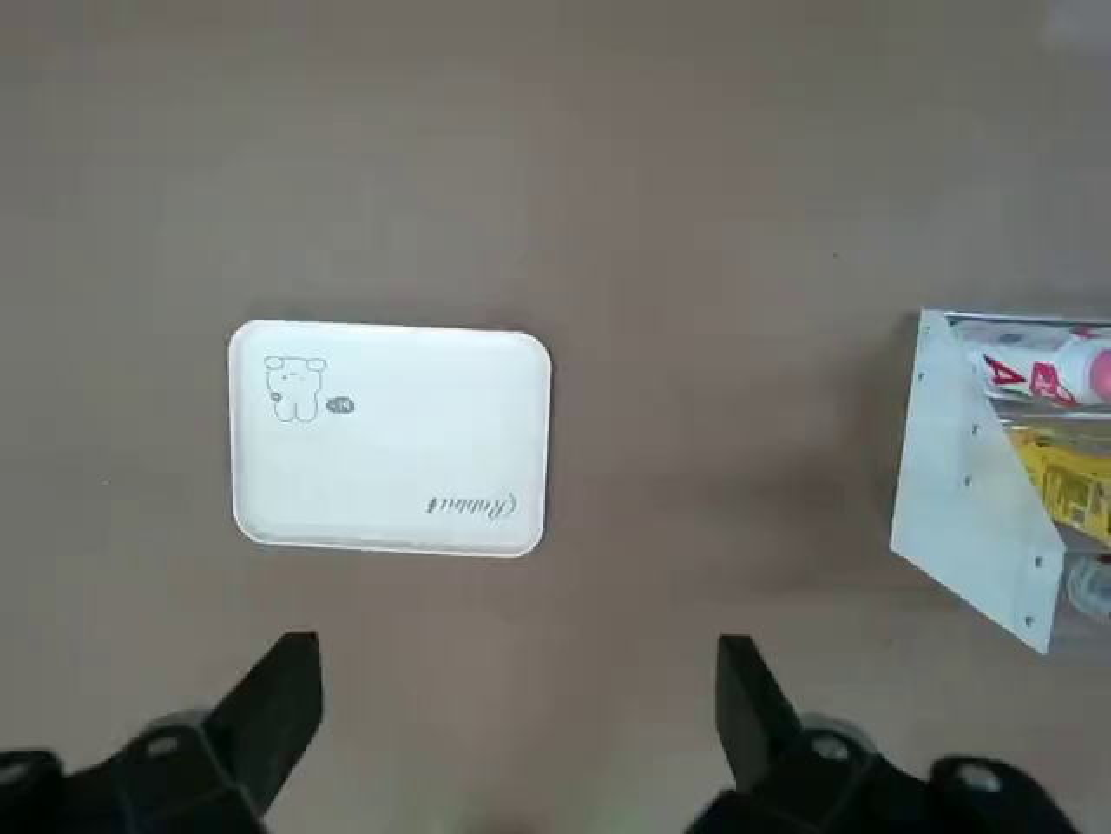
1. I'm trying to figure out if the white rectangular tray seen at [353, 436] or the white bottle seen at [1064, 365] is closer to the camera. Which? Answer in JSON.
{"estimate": "white bottle"}
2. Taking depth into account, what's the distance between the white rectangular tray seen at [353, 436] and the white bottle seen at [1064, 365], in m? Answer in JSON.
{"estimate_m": 0.594}
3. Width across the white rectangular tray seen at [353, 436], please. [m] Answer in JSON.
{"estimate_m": 0.221}
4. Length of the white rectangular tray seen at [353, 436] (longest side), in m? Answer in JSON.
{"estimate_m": 0.310}
